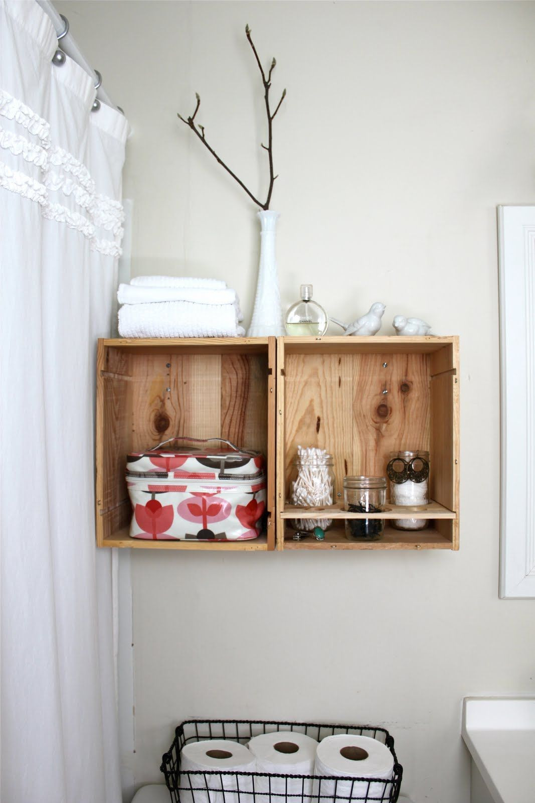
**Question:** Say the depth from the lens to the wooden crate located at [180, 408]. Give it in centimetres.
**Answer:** 147.7 cm

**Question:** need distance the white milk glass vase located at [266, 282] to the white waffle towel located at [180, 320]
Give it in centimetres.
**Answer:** 17.1 cm

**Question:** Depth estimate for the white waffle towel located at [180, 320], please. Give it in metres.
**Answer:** 1.326 m

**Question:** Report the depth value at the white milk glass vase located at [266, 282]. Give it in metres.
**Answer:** 1.407 m

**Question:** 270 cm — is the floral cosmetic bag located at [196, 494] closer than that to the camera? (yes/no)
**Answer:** Yes

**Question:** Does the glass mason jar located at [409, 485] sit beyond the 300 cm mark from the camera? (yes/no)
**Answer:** No

